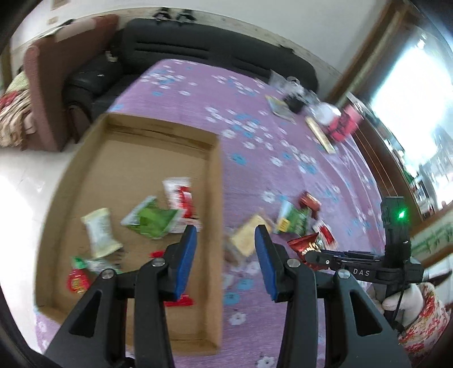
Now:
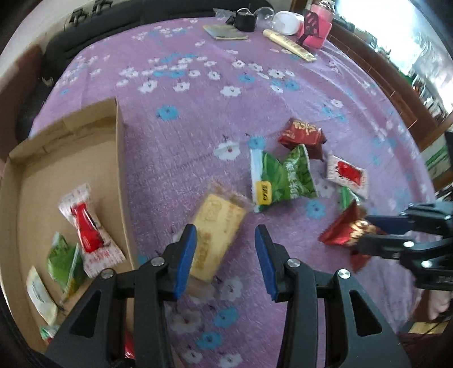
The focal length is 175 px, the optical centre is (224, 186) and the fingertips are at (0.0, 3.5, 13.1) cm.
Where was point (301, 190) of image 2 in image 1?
[301, 229]
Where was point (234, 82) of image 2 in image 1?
[279, 156]
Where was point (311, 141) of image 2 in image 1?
[314, 207]
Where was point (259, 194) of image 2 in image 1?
[281, 224]
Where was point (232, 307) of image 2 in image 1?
[250, 279]
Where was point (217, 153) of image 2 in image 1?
[262, 196]
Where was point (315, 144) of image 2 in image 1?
[315, 209]
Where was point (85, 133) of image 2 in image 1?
[183, 142]
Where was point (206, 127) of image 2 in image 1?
[259, 178]
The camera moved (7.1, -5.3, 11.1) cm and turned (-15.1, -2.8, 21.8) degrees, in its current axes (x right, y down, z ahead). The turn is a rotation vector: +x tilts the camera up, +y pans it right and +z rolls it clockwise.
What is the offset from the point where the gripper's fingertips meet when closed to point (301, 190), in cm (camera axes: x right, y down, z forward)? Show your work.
Match in image 1: (301, 229)
Lens distortion: small
Without the rotation = (301, 229) rotated by (15.1, 2.8, -21.8) degrees = (313, 150)
Disparity in y = 150 - 190 = -40 px
Pixels from centre = 150 - 186 = -36 px
Depth = (focal length * move down - pixels from centre * move ahead) / disparity = (175 * (-5.3) - (-36) * 11.1) / (-40) = (-927.5 - (-399.6)) / (-40) = -527.9 / (-40) = 13.2 cm
Right of the camera ~ 6.2 cm
Down from the camera ~ 0.4 cm
From the fingertips = (right, down, depth) - fingertips = (6.2, 0.4, 13.2) - (0.0, 3.5, 13.1) = (6.2, -3.1, 0.1) cm
Is that point where the fingertips would close? no
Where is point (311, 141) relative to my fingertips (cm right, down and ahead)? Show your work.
Match in image 1: (314, 207)
Lens distortion: too large to triangulate
Depth by eye ~ 14.7 cm
Right of the camera ~ 8.3 cm
Down from the camera ~ -4.3 cm
From the fingertips = (right, down, depth) - fingertips = (8.3, -4.3, 14.7) - (0.0, 3.5, 13.1) = (8.3, -7.8, 1.6) cm
Is that point where the fingertips would close? no
